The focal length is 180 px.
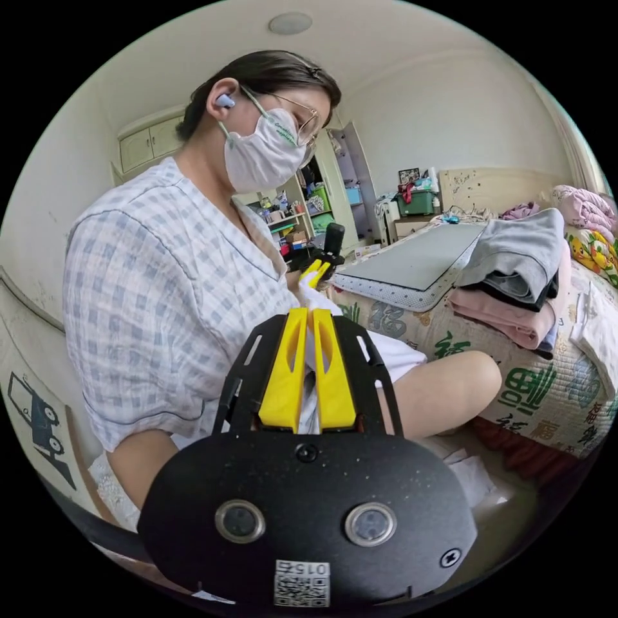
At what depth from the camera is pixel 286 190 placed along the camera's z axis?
11.361 feet

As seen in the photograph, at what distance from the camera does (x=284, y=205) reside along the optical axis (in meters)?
3.568

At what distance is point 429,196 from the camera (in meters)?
2.463

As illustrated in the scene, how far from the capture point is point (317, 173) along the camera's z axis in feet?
10.964

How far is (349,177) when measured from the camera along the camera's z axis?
151.07 inches

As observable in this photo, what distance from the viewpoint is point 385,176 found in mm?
3188

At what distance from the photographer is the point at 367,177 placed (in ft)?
11.433

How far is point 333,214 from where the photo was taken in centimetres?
372.8

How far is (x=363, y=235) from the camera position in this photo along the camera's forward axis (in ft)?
14.927
